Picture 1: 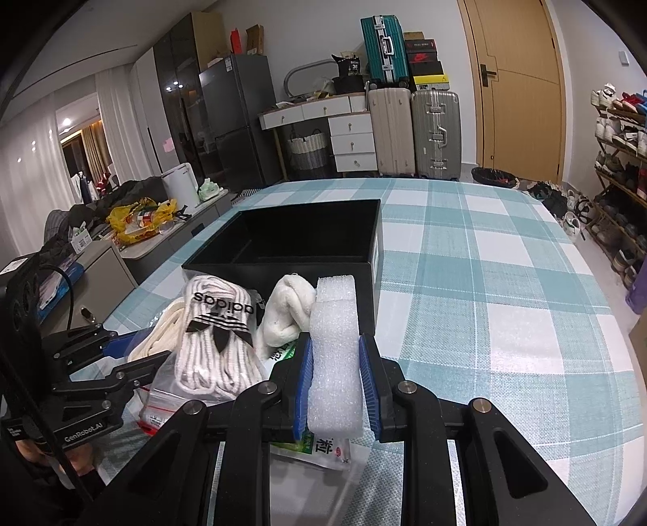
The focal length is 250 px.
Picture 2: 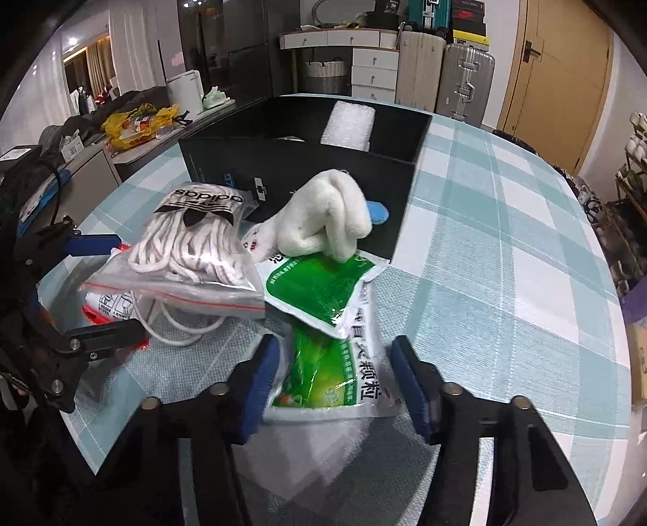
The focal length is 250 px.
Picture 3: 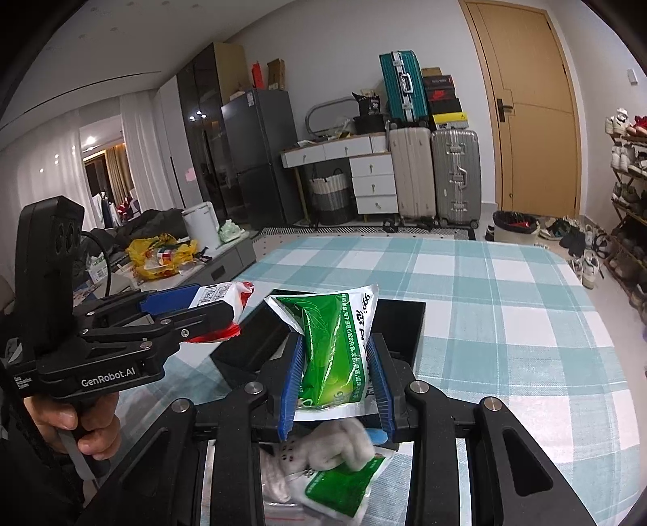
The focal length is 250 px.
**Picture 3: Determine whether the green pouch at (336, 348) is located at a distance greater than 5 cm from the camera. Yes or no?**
Yes

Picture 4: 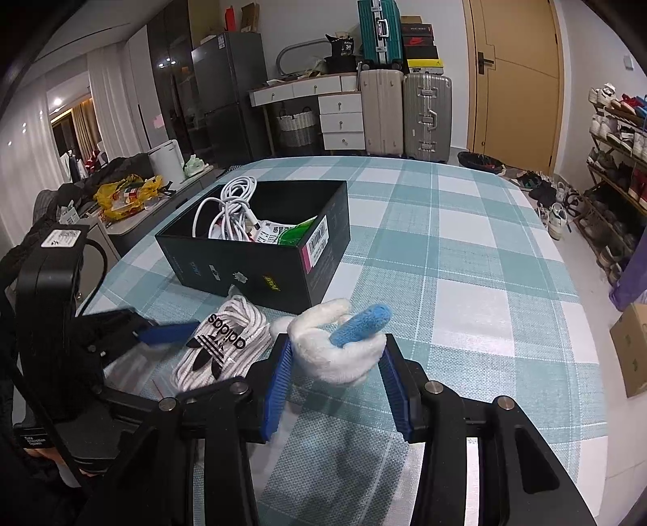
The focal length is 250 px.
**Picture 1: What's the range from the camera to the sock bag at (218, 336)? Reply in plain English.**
Its depth is about 14.4 cm.

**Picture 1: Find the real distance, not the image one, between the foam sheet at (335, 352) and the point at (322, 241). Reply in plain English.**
They're about 18.8 cm apart.

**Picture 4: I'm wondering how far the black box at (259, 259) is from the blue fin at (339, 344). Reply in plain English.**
It's about 10.4 cm.

